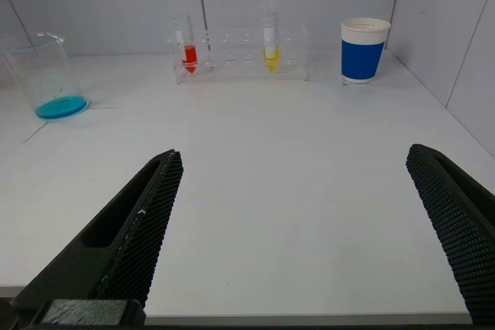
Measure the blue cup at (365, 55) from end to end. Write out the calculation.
Actual size ≈ 11.0 cm
Opposite edges: (365, 83), (366, 18)
Size in pixels = √((366 - 365)² + (83 - 18)²) = 65 px
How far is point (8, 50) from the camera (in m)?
0.376
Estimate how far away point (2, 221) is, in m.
0.285
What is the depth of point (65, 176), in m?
0.337
